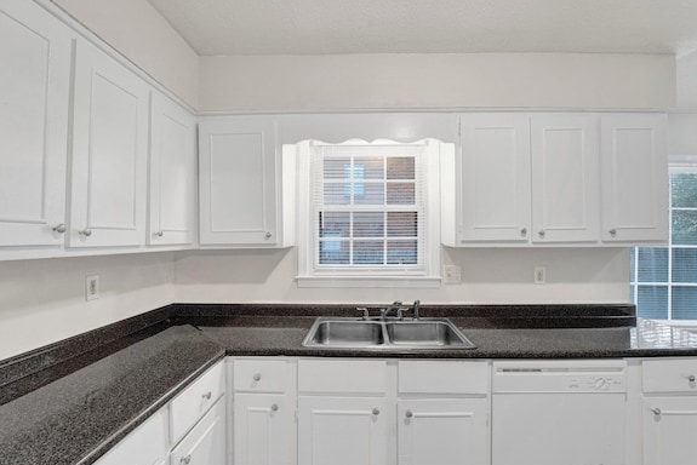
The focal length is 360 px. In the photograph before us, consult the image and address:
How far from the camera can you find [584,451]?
65.2 inches

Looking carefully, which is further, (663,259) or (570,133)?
(663,259)

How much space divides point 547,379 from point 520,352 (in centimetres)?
18

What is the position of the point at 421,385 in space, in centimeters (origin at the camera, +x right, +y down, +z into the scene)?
(34, 72, 168)

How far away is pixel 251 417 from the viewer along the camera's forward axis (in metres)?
1.74

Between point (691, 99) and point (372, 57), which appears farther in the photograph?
point (691, 99)

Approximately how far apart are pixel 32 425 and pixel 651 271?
4.05 metres

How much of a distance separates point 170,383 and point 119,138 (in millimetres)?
964

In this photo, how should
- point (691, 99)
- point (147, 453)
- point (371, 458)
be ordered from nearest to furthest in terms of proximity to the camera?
1. point (147, 453)
2. point (371, 458)
3. point (691, 99)

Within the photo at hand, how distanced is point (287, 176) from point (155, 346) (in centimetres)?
118

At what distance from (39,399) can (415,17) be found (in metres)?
2.18

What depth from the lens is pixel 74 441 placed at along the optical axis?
0.96 metres

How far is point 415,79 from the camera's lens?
2074 millimetres

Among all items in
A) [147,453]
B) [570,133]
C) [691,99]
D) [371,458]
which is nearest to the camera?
[147,453]

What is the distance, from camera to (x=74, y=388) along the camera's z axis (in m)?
1.29

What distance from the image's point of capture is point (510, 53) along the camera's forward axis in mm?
2063

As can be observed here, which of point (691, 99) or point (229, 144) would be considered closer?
point (229, 144)

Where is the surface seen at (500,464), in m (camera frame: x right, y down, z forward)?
(0.71, 1.09, 1.67)

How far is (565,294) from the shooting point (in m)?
2.24

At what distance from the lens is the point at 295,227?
7.81 ft

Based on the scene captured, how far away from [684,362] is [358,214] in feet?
6.15

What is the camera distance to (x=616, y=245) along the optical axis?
1989mm

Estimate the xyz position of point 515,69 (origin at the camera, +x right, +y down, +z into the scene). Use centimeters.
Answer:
(98, -95, 205)
